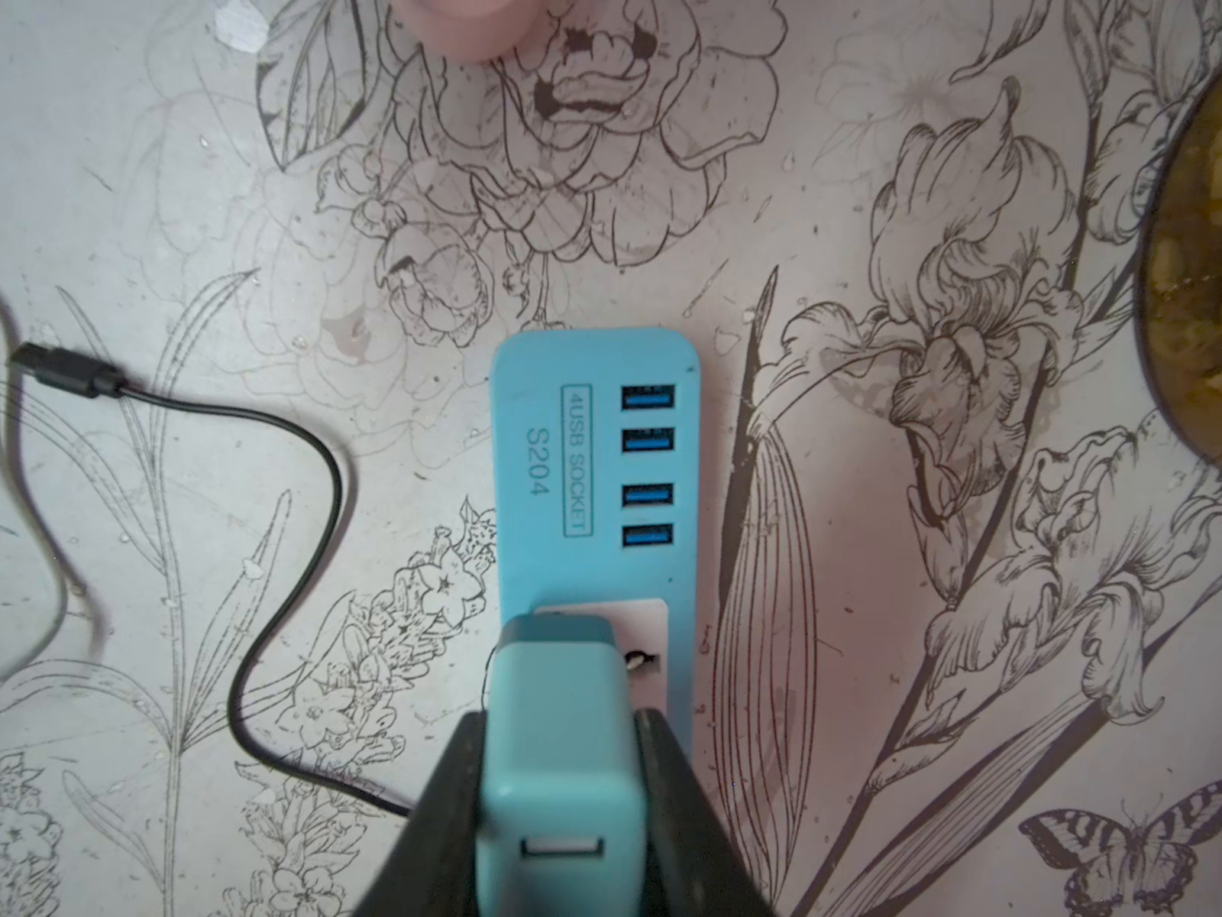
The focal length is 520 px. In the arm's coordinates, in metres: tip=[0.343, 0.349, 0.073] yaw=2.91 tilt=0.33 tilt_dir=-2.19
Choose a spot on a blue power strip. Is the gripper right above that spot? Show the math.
Blue power strip: at (593, 475)
Going straight down, the gripper lands at: (563, 743)
Offset right in the picture ≈ 0.010 m
Offset up in the picture ≈ 0.041 m
Picture right, in the arm's axes = (cos(yaw), sin(yaw)) = (cos(2.91), sin(2.91)) = (-0.973, 0.230)
Picture up, in the arm's axes = (-sin(yaw), cos(yaw)) = (-0.230, -0.973)
Move = offset right × picture right + offset up × picture up = 0.010 × (-0.973, 0.230) + 0.041 × (-0.230, -0.973) = (-0.019, -0.038) m
Goal = tip + move = (0.343, 0.349) + (-0.019, -0.038) = (0.324, 0.311) m
Length of the move = √((-0.019)² + (-0.038)²) = 0.042 m
Lined up (within 0.02 m)? 0.042 ≥ 0.02, so no
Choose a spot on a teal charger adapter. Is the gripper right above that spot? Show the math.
Teal charger adapter: at (555, 698)
Going straight down, the gripper lands at: (563, 743)
Offset right in the picture ≈ -0.003 m
Offset up in the picture ≈ 0.013 m
Picture right, in the arm's axes = (cos(yaw), sin(yaw)) = (cos(2.91), sin(2.91)) = (-0.973, 0.230)
Picture up, in the arm's axes = (-sin(yaw), cos(yaw)) = (-0.230, -0.973)
Move = offset right × picture right + offset up × picture up = -0.003 × (-0.973, 0.230) + 0.013 × (-0.230, -0.973) = (0.000, -0.013) m
Goal = tip + move = (0.343, 0.349) + (0.000, -0.013) = (0.343, 0.336) m
Length of the move = √(0.000² + (-0.013)²) = 0.013 m
Lined up (within 0.02 m)? 0.013 < 0.02, so yes
